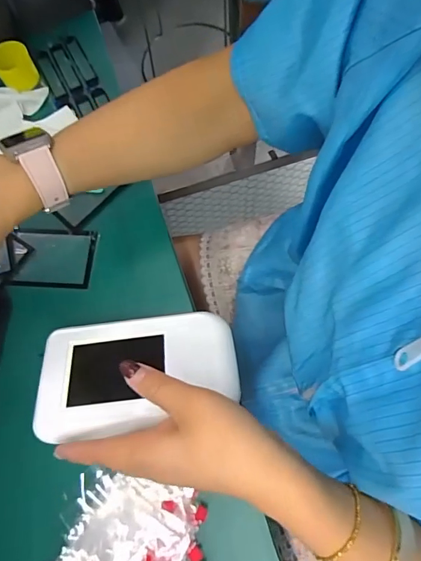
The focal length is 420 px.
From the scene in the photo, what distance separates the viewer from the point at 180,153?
0.335m

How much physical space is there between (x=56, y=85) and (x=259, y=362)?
378 mm

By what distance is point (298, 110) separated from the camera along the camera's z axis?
0.878 feet

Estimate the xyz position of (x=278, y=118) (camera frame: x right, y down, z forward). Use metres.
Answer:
(0.047, -0.113, 0.290)

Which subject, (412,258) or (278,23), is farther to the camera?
(278,23)

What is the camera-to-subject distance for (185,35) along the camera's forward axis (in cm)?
144.3

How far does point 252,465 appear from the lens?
246mm

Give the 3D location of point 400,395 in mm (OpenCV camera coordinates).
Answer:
(93, 56, 207)

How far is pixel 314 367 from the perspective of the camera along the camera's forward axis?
28.3 cm

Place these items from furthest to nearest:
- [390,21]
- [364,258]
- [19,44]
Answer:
[19,44] > [364,258] > [390,21]

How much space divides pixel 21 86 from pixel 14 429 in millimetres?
391

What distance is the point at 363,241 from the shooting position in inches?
8.88

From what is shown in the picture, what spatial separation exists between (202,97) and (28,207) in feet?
0.503

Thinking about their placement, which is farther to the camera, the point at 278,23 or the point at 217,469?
the point at 278,23

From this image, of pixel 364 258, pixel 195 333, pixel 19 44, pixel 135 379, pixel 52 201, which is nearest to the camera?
pixel 364 258

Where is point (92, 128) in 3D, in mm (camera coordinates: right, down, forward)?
(-90, -117, 318)

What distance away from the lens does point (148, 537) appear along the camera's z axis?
1.006ft

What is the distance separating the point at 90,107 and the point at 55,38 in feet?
0.354

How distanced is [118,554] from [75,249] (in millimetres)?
262

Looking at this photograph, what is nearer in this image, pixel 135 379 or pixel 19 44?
pixel 135 379

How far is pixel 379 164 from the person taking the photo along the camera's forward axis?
0.709ft

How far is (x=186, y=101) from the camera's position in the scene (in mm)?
315

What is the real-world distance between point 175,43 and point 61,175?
1.363 m
